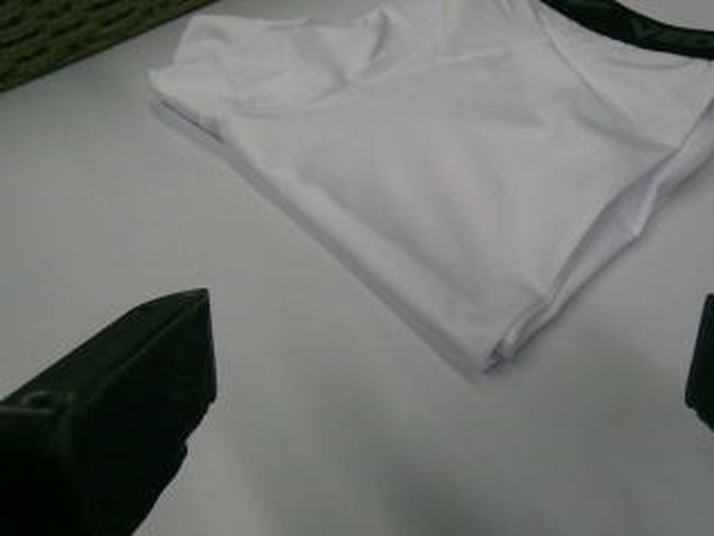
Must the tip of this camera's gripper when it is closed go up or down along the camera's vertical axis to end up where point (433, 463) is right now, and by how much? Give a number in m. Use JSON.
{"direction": "down", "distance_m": 0.052}

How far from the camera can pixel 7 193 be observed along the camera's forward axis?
24.1 cm

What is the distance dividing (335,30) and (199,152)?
0.098 m

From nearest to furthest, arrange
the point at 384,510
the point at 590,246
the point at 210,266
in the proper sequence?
the point at 384,510
the point at 590,246
the point at 210,266

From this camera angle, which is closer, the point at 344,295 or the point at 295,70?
the point at 344,295

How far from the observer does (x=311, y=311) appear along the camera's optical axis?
0.181 metres

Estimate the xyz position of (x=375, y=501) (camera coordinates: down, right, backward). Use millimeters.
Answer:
(67, 6, -139)

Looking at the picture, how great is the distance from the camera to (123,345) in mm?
64

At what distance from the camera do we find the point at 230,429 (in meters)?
0.158

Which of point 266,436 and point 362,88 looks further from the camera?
point 362,88

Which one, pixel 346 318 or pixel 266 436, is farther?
pixel 346 318

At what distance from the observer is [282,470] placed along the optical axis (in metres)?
0.148

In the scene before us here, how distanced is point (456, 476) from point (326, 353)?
0.059 meters

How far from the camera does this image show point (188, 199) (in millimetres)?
224

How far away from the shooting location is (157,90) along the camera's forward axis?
25.3 cm

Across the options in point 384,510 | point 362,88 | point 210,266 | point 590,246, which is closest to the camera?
point 384,510

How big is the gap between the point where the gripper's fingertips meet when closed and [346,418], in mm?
64

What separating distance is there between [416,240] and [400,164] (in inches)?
1.70

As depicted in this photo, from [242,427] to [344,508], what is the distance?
42 mm

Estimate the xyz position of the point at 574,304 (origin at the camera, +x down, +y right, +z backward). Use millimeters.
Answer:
(13, 78, -168)

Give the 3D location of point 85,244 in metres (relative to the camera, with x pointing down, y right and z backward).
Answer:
(-0.010, -0.114, -0.215)

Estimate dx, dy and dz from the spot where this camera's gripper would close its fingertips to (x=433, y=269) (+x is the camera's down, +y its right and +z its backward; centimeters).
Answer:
(-0.6, 0.9, -6.3)

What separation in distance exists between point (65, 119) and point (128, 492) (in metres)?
0.268

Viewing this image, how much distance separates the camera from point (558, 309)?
0.164 metres

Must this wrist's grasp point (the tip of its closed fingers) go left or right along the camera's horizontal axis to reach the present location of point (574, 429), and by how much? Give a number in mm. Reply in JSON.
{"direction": "right", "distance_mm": 47}

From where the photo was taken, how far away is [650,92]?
205 mm

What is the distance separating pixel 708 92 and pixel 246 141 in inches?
7.98
